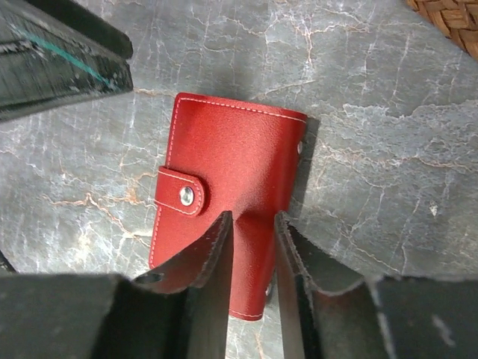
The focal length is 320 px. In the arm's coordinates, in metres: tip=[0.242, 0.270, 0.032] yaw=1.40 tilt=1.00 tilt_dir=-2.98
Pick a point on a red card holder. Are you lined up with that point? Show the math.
Red card holder: pixel (228, 170)
Going straight down, the gripper lands at: (255, 216)
Error right in the picture ≈ -0.014 m
Error up in the picture ≈ 0.021 m
Picture right, in the arm's axes = (cos(yaw), sin(yaw)) = (cos(1.40), sin(1.40)) = (0.170, 0.985)
Picture up, in the arm's axes = (-sin(yaw), cos(yaw)) = (-0.985, 0.170)
Move = error right × picture right + error up × picture up = -0.014 × (0.170, 0.985) + 0.021 × (-0.985, 0.170) = (-0.023, -0.010) m
New position = tip + move = (0.242, 0.270) + (-0.023, -0.010) = (0.219, 0.260) m
Distance to move = √((-0.023)² + (-0.010)²) = 0.025 m
Lined up (within 0.02 m)? 0.025 ≥ 0.02, so no
